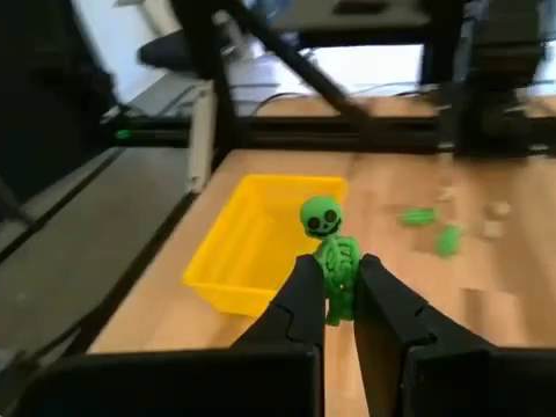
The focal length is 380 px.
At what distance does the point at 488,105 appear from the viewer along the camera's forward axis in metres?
0.43

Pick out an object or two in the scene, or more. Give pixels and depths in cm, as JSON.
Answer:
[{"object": "small green skeleton trinket", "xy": [327, 236], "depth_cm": 10.7}]

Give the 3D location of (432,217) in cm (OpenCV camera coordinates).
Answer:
(16.8, 0.9, 39.5)

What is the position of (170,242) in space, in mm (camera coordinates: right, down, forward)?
(-120, 39, 438)

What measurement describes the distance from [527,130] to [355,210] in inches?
9.50

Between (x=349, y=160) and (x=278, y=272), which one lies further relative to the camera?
(x=349, y=160)

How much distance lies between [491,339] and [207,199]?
13.73 inches

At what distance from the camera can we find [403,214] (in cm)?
40.5

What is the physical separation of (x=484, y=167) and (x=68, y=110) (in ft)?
2.07

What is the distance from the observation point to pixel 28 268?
5.438 ft

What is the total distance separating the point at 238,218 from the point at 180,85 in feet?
10.57

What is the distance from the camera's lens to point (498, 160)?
452mm

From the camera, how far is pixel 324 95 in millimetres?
488

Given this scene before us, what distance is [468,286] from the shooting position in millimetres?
321

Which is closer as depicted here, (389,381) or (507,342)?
(389,381)

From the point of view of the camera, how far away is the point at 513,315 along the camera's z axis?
292 mm

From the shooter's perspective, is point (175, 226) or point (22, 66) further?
point (22, 66)

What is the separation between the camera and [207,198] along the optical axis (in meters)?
0.49
